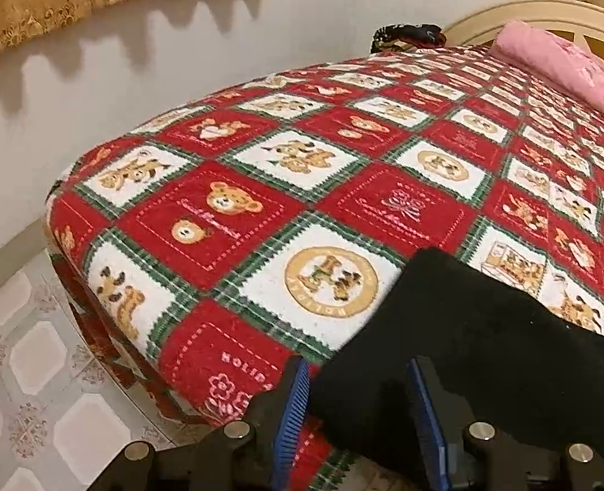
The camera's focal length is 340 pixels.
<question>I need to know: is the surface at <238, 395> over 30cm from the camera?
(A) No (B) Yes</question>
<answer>A</answer>
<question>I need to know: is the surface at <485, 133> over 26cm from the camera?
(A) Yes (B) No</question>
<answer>A</answer>
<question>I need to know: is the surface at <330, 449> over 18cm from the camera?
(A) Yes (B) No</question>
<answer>B</answer>
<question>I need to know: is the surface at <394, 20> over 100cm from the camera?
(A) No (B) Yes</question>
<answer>B</answer>
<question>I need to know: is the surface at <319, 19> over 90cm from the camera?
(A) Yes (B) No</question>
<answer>A</answer>
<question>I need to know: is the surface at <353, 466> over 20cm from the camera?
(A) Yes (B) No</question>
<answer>B</answer>
